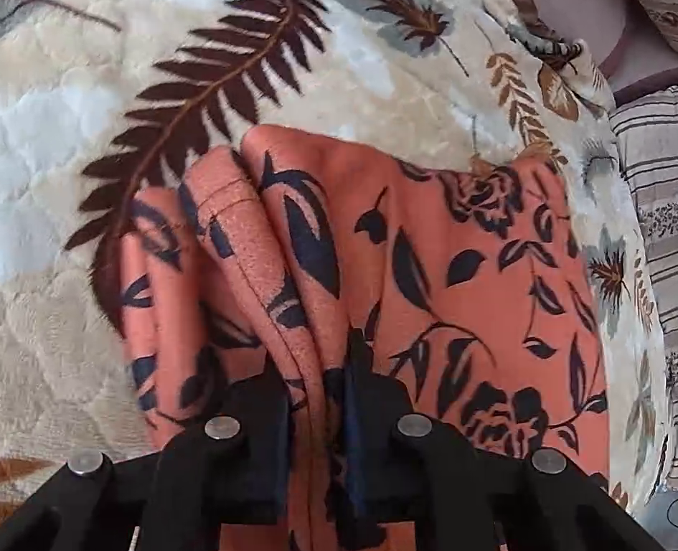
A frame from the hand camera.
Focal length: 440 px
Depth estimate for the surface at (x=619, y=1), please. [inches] Roughly 20.4 inches from the viewpoint.
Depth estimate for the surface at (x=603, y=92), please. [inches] Roughly 24.4 inches from the viewpoint.
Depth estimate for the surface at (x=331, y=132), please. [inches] Roughly 8.1 inches from the viewpoint.
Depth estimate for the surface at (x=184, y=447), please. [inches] Roughly 2.9 inches from the viewpoint.
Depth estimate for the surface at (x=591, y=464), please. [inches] Roughly 7.6 inches from the viewpoint.
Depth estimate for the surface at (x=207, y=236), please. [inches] Roughly 4.4 inches from the viewpoint.
